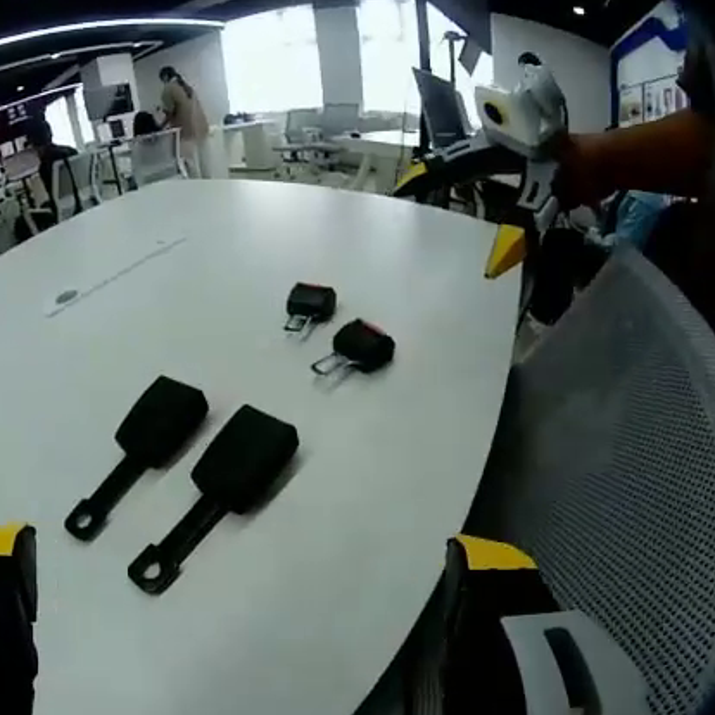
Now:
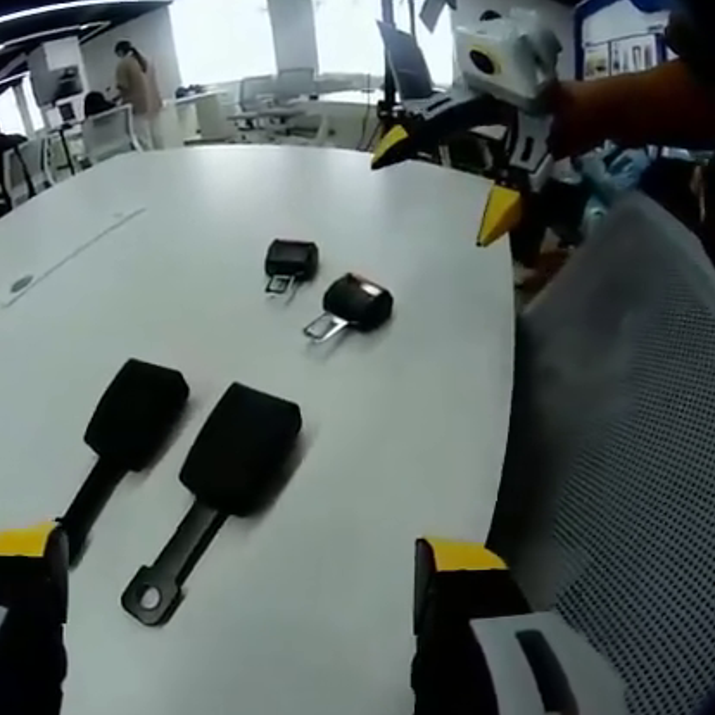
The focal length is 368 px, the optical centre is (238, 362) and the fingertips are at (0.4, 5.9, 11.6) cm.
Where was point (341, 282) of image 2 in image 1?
[350, 326]
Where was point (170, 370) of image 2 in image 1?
[193, 388]
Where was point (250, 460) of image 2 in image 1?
[251, 469]
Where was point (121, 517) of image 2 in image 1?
[138, 503]
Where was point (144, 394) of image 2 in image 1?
[169, 406]
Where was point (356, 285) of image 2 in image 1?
[364, 330]
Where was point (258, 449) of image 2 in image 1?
[258, 461]
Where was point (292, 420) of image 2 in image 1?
[291, 440]
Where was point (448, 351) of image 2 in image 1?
[440, 393]
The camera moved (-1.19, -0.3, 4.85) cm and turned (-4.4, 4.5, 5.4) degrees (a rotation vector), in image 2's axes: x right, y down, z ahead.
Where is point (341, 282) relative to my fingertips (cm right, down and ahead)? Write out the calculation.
Same point in image 1: (350, 326)
Lens distortion: small
With the camera's turn undone = (350, 326) rotated by (4.4, -4.5, -5.4) degrees = (315, 289)
Shift in x = 315 - 341 = -26 px
Pixels from centre = 315 - 238 = 77 px
Depth = (focal length × move right - pixels from centre × move ahead) / shift = (368 × (-1.19) - 77 × 4.85) / (-26) = (-437.92 - 373.45) / (-26) = -811.37 / (-26) = 31.2 cm
Right of the camera ≈ 9.1 cm
Down from the camera ≈ -7.1 cm
From the fingertips = (right, down, depth) - fingertips = (9.1, -7.1, 31.2) - (0.4, 5.9, 11.6) = (8.7, -13.0, 19.6) cm
If I closed now, would that point be between the fingertips? no
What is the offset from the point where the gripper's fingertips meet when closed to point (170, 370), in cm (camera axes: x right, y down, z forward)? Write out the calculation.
Same point in image 1: (193, 388)
Lens distortion: small
With the camera's turn undone = (193, 388) rotated by (4.4, -4.5, -5.4) degrees = (165, 365)
Shift in x = 165 - 170 = -5 px, too small to triangulate
Depth by eye ≈ 26.7 cm
Right of the camera = (x - centre x) × depth / focal length = (170 - 238) × 26.7 / 368 = -4.9 cm
Down from the camera = (y - centre y) × depth / focal length = (370 - 362) × 26.7 / 368 = 0.6 cm
From the fingertips = (right, down, depth) - fingertips = (-4.9, 0.6, 26.7) - (0.4, 5.9, 11.6) = (-5.3, -5.3, 15.1) cm
If I closed now, would that point be between the fingertips? no
